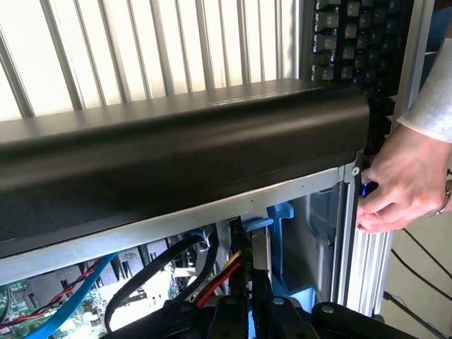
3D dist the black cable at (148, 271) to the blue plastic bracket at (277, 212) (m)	0.090
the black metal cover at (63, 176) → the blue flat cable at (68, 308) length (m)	0.093
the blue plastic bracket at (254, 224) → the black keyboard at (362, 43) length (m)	0.247
